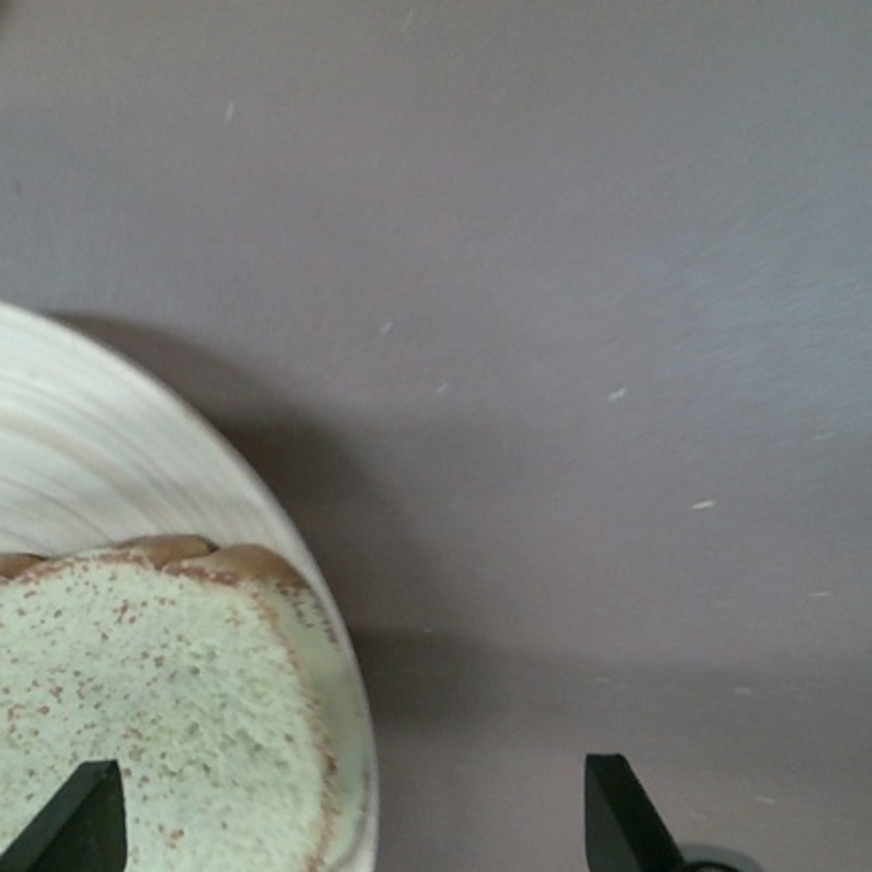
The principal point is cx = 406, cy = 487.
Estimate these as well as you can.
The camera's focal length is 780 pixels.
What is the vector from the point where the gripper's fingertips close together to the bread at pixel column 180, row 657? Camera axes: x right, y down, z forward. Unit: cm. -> (-5.3, -1.2, 5.6)
